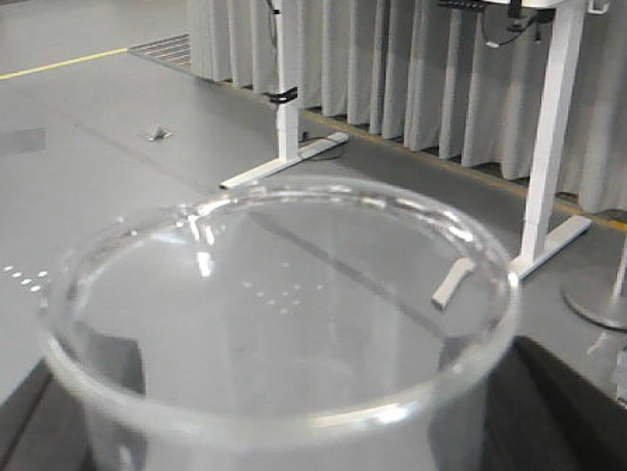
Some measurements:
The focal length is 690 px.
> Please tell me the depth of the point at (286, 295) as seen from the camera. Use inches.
Around 5.2 inches.
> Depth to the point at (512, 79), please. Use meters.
That's 2.378 meters.
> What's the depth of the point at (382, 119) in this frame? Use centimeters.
The depth is 285.5 centimeters.
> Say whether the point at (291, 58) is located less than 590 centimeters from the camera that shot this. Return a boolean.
true
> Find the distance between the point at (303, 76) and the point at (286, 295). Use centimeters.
About 308.3 centimeters apart.
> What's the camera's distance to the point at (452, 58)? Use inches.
Estimated at 98.4 inches.
